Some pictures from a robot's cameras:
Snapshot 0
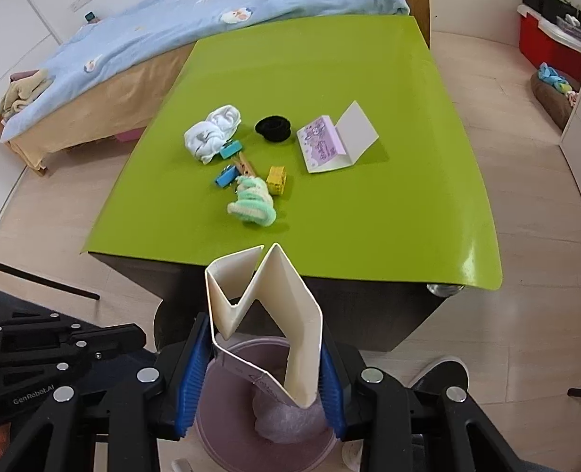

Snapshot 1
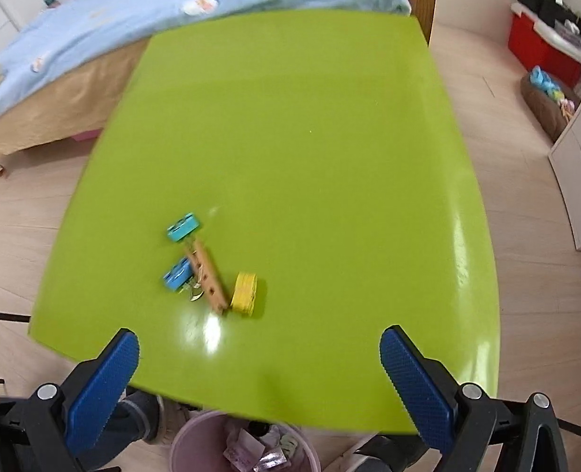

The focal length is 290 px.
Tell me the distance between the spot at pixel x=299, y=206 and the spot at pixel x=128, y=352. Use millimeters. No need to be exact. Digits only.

174

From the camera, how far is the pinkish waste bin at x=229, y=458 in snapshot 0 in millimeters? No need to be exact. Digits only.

310

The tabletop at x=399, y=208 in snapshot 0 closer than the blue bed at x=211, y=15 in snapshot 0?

yes

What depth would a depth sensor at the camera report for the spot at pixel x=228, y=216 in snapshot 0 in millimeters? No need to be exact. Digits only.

269

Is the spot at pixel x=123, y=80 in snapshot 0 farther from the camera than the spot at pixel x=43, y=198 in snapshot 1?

no

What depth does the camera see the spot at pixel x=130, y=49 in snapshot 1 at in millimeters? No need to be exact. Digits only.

480

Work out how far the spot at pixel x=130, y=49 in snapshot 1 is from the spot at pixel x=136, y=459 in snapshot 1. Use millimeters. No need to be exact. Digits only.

940

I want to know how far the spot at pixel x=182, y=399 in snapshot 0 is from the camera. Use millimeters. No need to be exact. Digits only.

66

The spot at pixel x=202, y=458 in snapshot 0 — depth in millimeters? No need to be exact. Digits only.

461

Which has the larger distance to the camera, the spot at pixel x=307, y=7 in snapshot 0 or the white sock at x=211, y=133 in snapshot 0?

spot at pixel x=307, y=7 in snapshot 0

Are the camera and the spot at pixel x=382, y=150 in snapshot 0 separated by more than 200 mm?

yes

